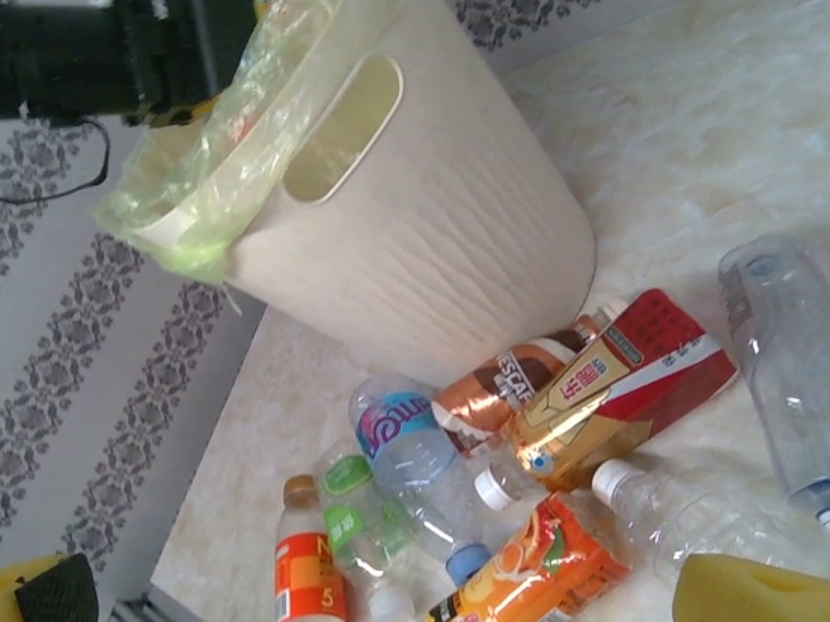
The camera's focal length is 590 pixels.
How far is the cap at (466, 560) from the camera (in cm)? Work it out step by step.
True span ≈ 3.1 cm
Opposite edges: (451, 576), (483, 544)
Span in the image = √((483 − 451)² + (576 − 544)²) = 45 px
Distance = focal length × true span ÷ span in the image = 590 × 3.1 ÷ 45 = 40.6 cm
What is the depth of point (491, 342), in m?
0.456
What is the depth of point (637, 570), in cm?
36.4
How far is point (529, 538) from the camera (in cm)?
36.0
